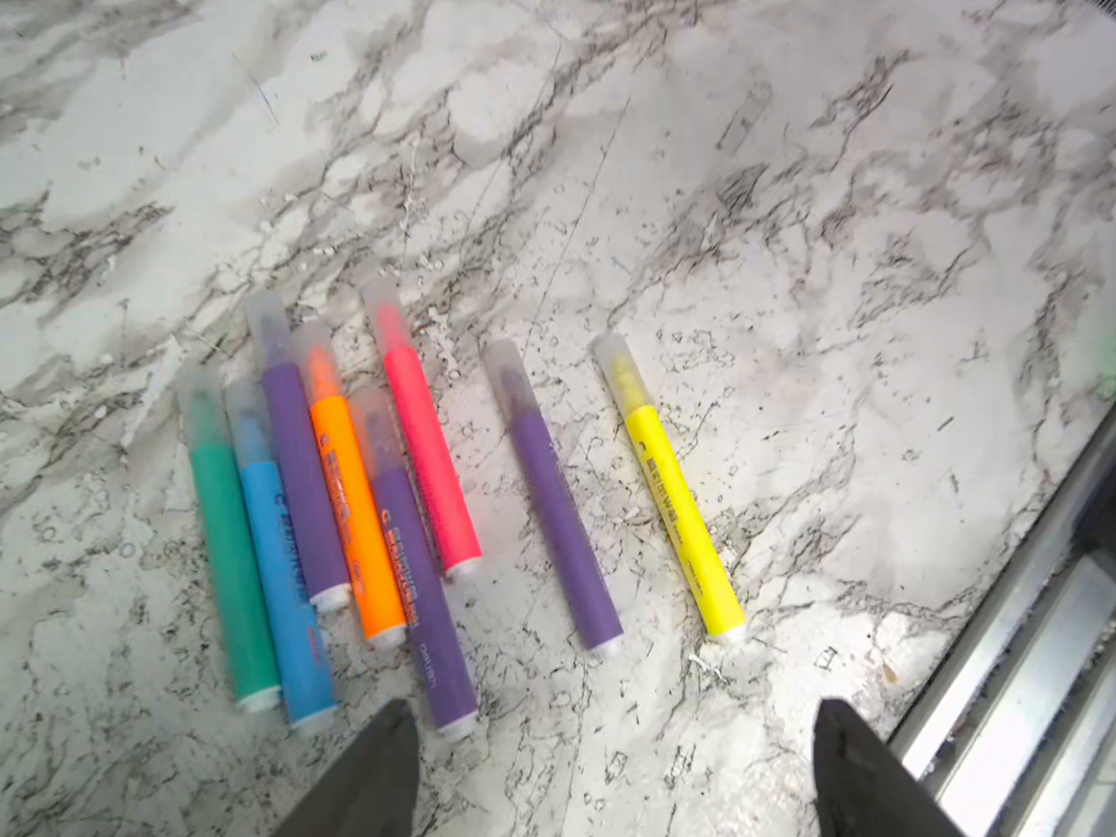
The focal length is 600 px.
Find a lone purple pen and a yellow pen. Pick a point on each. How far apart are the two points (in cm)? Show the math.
Lone purple pen: at (557, 518), depth ≈ 24.8 cm
Yellow pen: at (675, 499), depth ≈ 25.5 cm
Offset across the image ≈ 4.9 cm
Depth offset = 25.5 - 24.8 = 0.7 cm
Total distance = sqrt(offset across the image^2 + depth offset^2) = sqrt(4.9^2 + 0.7^2) = 4.9 cm
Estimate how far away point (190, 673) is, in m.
0.223
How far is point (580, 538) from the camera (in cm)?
24.6
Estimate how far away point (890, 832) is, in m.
0.069
